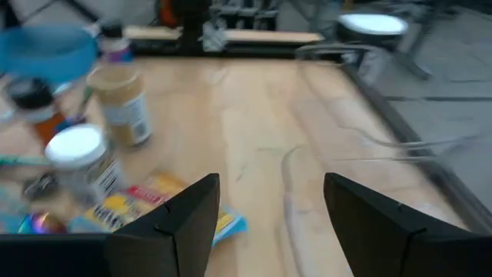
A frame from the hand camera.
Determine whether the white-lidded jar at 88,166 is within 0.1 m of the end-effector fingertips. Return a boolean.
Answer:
false
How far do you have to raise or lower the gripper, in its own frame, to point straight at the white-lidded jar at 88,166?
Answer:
down 0.047 m
